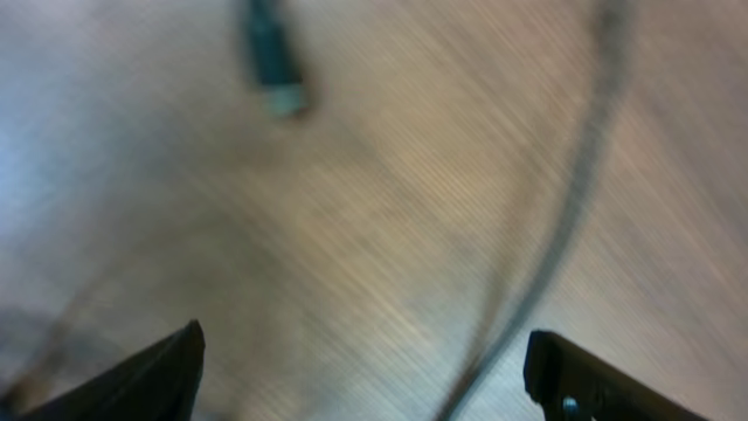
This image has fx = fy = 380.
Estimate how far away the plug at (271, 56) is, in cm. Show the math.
True size ~ 1.5 cm
Edge pixels: (253, 63), (290, 51)
Apparent size = sqrt((290 - 253)**2 + (63 - 51)**2) = 39 px
Distance = focal length * true size / apparent size = 380 * 1.5 / 39 = 14.6 cm
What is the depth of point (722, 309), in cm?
18.3
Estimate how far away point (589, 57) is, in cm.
15.9
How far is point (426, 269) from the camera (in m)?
0.167
